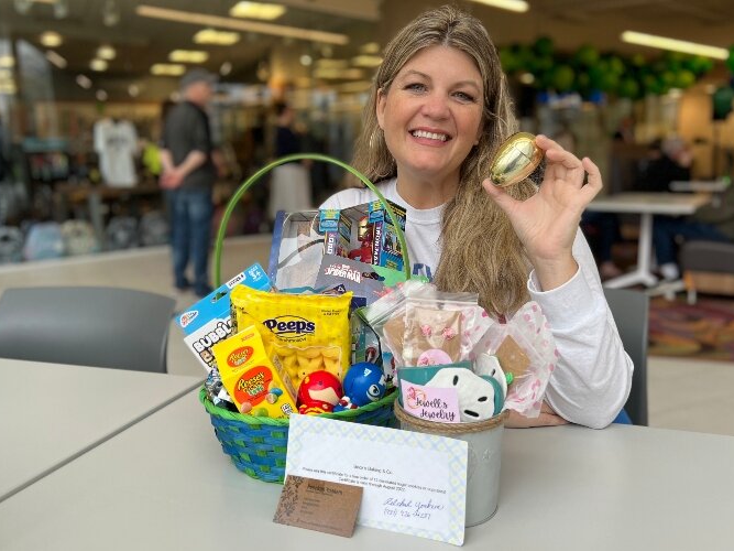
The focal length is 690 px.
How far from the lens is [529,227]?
1.05 meters

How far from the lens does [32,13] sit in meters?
6.93

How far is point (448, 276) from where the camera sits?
1257mm

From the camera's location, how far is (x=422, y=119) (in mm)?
1267

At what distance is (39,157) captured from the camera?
6969 millimetres

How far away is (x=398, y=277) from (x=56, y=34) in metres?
7.34

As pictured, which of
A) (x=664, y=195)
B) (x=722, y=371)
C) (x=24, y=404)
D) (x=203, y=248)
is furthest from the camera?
(x=664, y=195)

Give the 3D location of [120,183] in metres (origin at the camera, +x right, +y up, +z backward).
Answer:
(-2.71, 1.01, -7.65)

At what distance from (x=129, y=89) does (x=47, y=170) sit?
1.35 meters

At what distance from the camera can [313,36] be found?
9.01 meters

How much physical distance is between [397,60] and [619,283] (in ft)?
15.9

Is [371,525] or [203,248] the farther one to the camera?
[203,248]

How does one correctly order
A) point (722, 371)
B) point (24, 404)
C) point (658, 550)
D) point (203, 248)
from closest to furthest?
point (658, 550)
point (24, 404)
point (722, 371)
point (203, 248)

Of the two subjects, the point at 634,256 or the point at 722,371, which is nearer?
the point at 722,371

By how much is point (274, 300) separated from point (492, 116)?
2.31 ft

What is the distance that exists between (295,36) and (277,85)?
66 cm

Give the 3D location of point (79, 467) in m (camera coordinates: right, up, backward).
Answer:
(-0.43, -0.29, -1.04)

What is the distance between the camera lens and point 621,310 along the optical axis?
1635mm

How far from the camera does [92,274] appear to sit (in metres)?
6.54

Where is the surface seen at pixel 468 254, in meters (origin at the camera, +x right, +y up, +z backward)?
(0.19, 0.04, -1.27)

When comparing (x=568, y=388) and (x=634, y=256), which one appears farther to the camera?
(x=634, y=256)

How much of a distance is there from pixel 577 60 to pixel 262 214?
477 cm

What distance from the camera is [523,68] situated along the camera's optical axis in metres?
9.01
